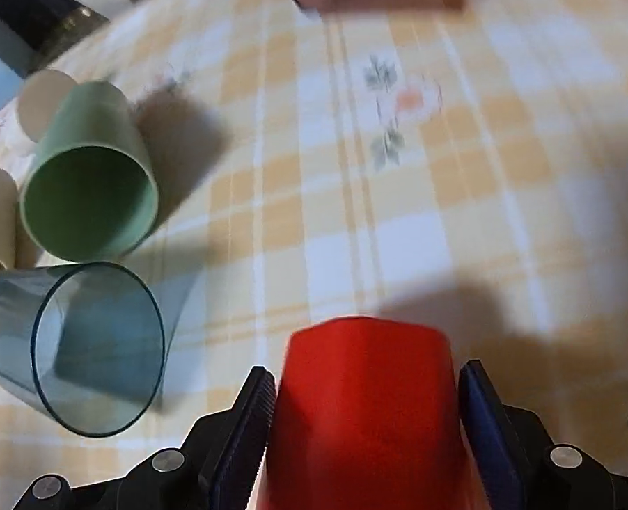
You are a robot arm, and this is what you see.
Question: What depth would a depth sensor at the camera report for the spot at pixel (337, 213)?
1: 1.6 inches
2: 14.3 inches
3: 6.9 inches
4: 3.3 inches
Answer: 3: 6.9 inches

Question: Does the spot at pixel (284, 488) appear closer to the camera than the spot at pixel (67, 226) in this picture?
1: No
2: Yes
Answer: 2: Yes

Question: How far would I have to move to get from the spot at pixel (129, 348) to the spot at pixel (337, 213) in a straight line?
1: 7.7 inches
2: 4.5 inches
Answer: 2: 4.5 inches

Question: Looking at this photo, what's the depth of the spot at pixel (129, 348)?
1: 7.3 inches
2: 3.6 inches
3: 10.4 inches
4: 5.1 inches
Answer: 1: 7.3 inches

